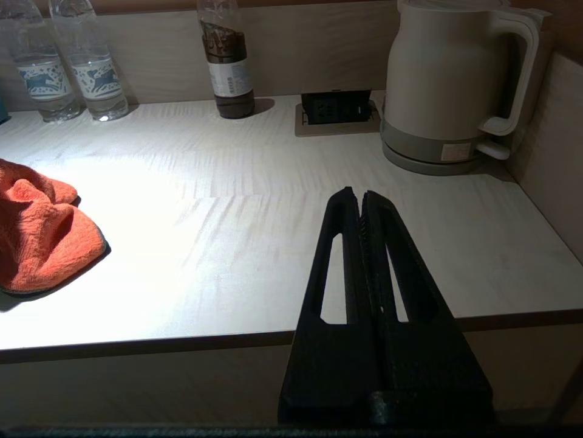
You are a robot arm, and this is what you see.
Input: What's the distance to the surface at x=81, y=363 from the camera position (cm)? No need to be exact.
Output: ~35 cm
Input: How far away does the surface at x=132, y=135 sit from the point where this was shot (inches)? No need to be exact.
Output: ~26 in
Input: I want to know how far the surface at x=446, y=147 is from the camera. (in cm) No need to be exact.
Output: ~45 cm
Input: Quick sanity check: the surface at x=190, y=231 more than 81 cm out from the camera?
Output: nope
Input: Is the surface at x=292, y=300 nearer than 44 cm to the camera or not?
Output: yep
